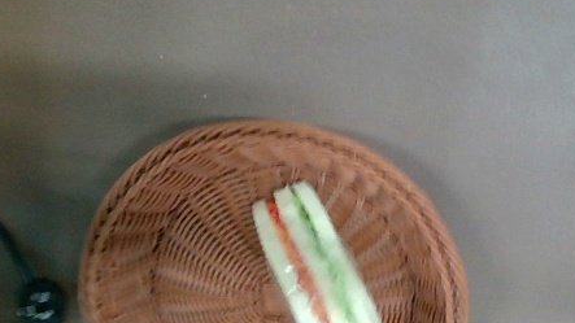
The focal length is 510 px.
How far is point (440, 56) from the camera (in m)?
0.363
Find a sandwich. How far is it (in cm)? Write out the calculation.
Position in the image: (317, 284)
Opposite edges: (287, 300), (356, 271)
Span in the image = sqrt((356 - 287)^2 + (300 - 271)^2) = 75 px
True span ≈ 4.9 cm
Distance from the camera = focal length * true span / span in the image = 510 * 4.9 / 75 = 33.3 cm
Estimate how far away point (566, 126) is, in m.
0.372
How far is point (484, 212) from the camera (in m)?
0.397
